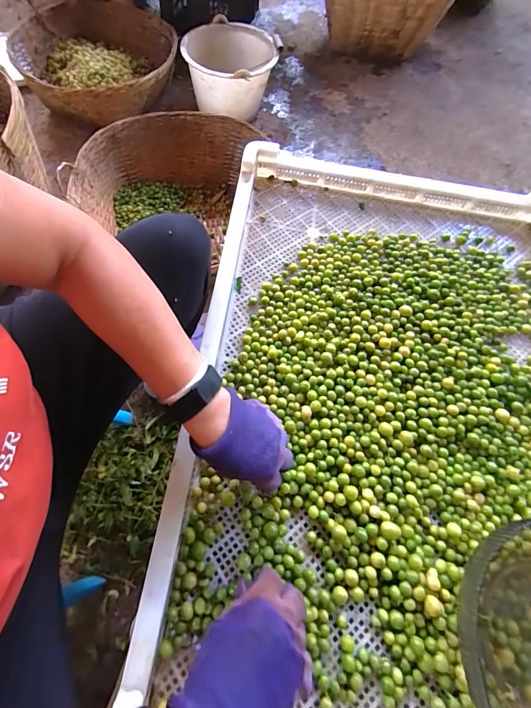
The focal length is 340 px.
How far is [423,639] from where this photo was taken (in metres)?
0.444

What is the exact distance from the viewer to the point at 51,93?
2.702 ft

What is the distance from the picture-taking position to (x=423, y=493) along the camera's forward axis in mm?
495

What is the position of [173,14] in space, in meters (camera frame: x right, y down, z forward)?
(-0.403, -1.496, 1.225)

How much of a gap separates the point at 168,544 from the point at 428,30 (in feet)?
5.947

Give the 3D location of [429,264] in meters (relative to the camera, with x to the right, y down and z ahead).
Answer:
(0.279, -0.163, 0.599)

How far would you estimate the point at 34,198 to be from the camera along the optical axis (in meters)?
0.241

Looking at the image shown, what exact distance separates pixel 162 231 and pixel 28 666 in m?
0.448

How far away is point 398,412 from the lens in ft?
1.684

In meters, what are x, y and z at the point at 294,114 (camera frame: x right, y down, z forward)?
(0.110, -0.911, 1.161)

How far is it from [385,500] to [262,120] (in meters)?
1.208

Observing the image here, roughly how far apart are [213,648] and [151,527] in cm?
41.7

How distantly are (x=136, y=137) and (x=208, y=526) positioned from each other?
96.9cm

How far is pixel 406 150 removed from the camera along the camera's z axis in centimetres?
112.8

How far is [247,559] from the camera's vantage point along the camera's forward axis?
17.37 inches

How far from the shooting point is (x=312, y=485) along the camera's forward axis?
469 millimetres

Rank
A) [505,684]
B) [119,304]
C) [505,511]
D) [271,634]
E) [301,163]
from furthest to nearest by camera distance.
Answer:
[301,163] > [505,511] > [505,684] > [271,634] > [119,304]

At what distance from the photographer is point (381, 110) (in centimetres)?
120.7

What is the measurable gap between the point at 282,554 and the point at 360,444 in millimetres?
162

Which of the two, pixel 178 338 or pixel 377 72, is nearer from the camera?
pixel 178 338

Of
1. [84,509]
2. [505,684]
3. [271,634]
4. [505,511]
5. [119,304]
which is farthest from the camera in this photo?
[84,509]

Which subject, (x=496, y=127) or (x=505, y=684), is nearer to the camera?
(x=505, y=684)

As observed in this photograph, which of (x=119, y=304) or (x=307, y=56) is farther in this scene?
(x=307, y=56)
